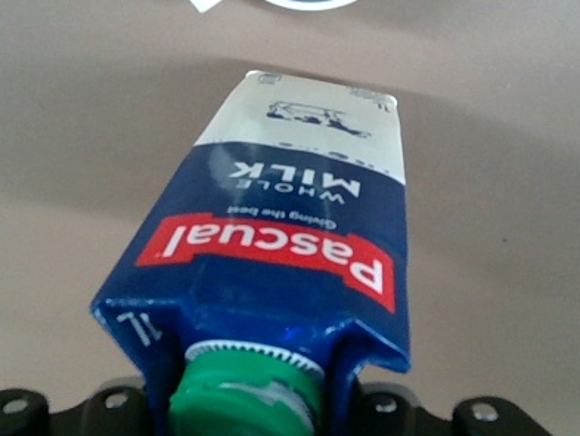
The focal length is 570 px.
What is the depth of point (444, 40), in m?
0.312
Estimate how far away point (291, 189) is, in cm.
15.3
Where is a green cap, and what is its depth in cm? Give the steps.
Pixel: (244, 413)
Edges: (170, 426), (313, 430)
Span in pixels = √((313 − 170)² + (430 − 426)²) = 143 px
Physical span ≈ 2.8 cm
Distance from the camera = focal length × physical span / span in pixels = 570 × 2.8 / 143 = 11.2 cm
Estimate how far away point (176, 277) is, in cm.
12.1
